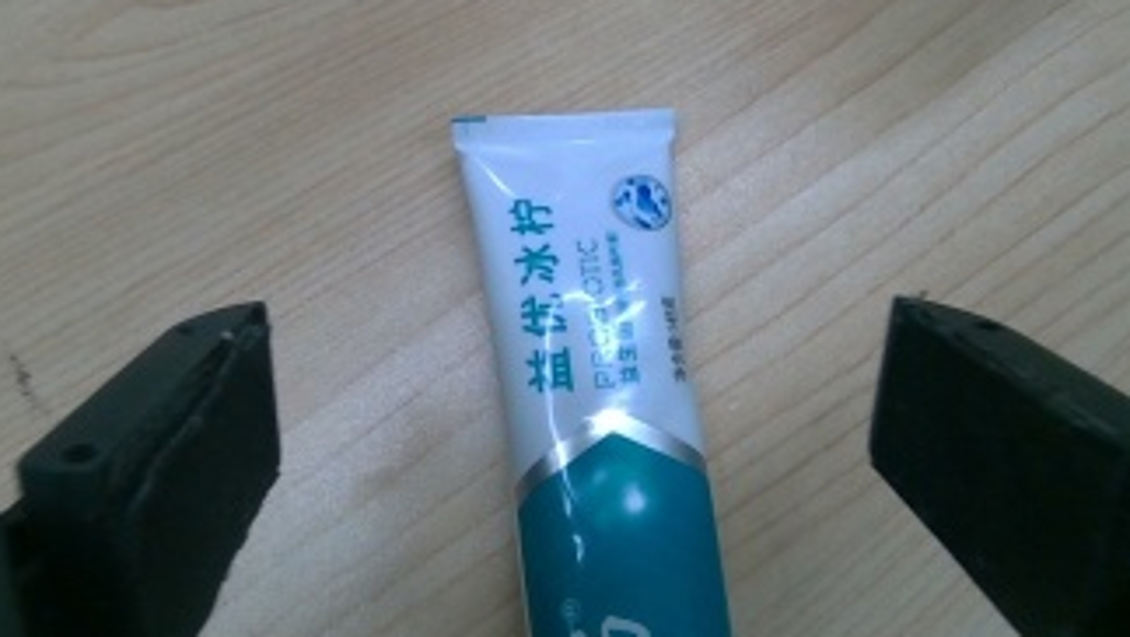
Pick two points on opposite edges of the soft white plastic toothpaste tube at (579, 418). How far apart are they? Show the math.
True size ≈ 3.4 cm
Edge pixels: (507, 427), (695, 405)
Size in the image = √((695 − 507)² + (427 − 405)²) = 189 px
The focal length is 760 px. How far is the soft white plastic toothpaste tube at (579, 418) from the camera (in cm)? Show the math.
Distance from the camera = focal length × true size / size in the image = 760 × 3.4 / 189 = 13.7 cm
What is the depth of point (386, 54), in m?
0.173
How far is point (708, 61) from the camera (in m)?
0.168
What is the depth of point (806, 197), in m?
0.160
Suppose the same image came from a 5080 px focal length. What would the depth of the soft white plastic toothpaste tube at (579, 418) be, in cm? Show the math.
Distance from the camera = focal length × true size / size in the image = 5080 × 3.4 / 189 = 91.4 cm
